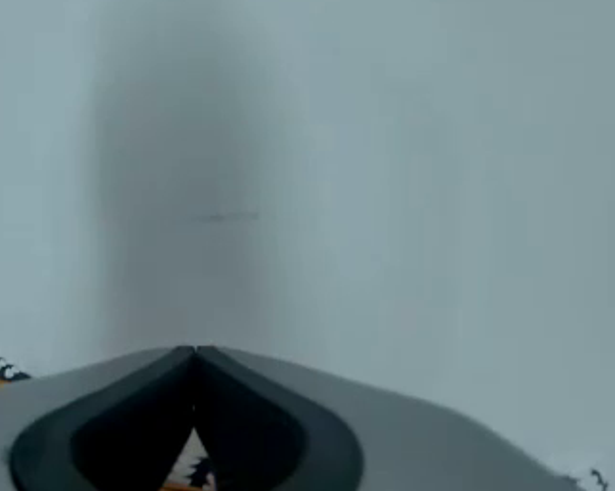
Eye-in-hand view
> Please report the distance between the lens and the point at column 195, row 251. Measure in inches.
13 in
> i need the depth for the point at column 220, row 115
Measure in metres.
0.28 m
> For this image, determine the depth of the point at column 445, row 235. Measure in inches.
11 in
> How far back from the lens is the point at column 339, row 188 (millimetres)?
287 mm
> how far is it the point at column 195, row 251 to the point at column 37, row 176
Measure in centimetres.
34 cm
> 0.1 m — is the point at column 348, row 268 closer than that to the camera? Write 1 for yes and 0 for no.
0
